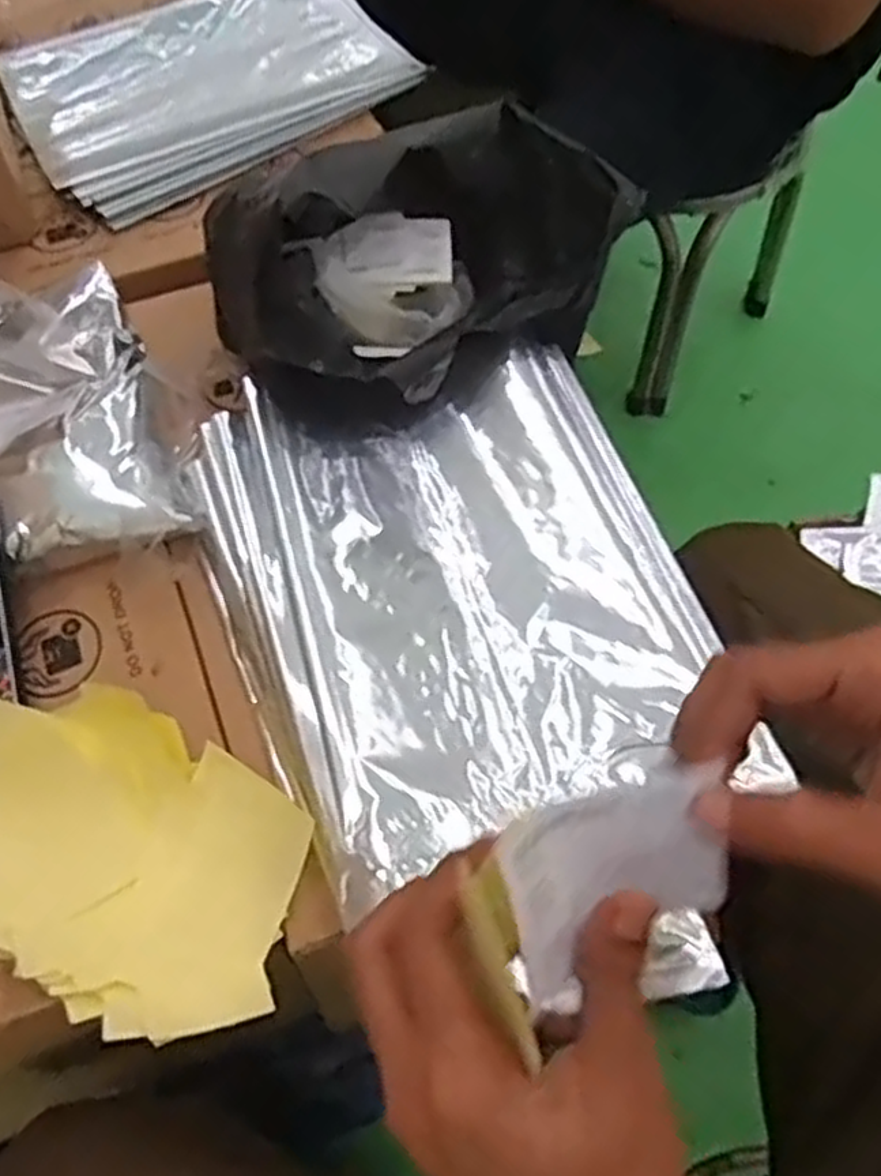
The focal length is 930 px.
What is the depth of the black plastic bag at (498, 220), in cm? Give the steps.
Edge pixels: (216, 325), (643, 211)
Real size ≈ 26.0 cm
Apparent size = √((643 − 216)² + (325 − 211)²) = 442 px
Depth = focal length × real size ÷ apparent size = 930 × 26.0 ÷ 442 = 54.7 cm
